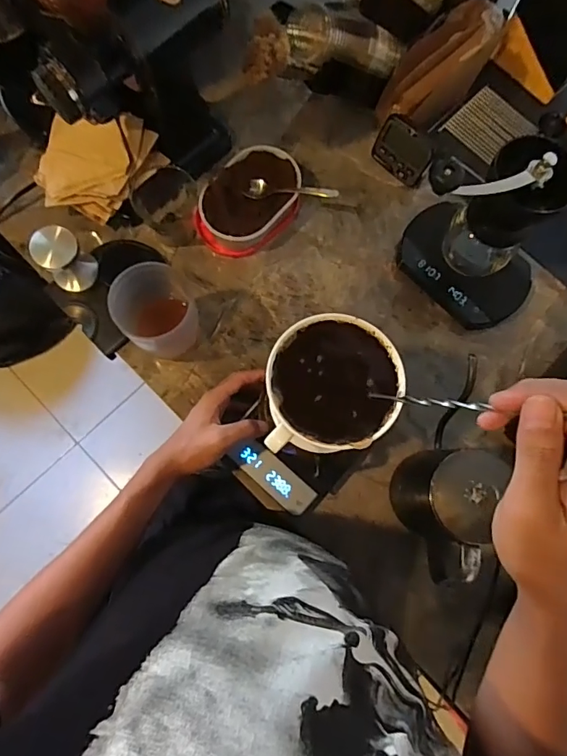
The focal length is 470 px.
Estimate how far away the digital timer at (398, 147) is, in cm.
63.7
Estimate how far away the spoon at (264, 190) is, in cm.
60.9
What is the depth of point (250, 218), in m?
0.59
